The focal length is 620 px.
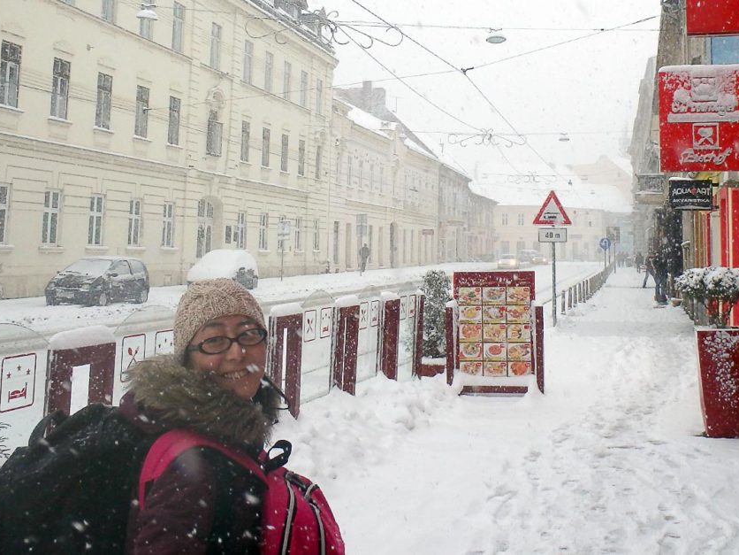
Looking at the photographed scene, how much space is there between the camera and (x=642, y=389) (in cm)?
755

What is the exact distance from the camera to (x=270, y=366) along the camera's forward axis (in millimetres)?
5182

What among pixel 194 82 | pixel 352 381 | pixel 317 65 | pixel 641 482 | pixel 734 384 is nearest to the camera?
pixel 641 482

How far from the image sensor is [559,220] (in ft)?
39.3

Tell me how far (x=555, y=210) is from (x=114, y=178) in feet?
49.5

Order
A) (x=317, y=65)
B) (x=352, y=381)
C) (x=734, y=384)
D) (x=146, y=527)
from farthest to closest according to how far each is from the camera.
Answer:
(x=317, y=65) > (x=352, y=381) > (x=734, y=384) > (x=146, y=527)

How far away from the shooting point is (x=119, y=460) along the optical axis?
1.27m

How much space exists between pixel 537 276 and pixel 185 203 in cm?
2073

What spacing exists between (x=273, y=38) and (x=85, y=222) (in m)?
14.7

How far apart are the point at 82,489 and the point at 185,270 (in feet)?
78.1

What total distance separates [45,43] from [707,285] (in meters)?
19.0

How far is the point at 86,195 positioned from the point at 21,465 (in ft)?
67.2

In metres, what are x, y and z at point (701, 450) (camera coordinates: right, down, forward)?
(2.67, 1.39, 4.97)

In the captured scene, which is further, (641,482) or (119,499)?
(641,482)

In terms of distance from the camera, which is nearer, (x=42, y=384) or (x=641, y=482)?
(x=42, y=384)

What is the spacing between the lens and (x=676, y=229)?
66.8 ft

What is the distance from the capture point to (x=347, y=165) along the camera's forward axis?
37635mm

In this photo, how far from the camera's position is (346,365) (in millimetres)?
6225

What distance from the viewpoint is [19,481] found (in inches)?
47.0

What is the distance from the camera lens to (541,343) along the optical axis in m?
7.15

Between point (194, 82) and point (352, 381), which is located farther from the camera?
point (194, 82)

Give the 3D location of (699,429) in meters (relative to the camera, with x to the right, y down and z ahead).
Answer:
(2.97, 1.37, 5.56)

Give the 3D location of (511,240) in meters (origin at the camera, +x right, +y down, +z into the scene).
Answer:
(18.20, -4.76, 79.37)
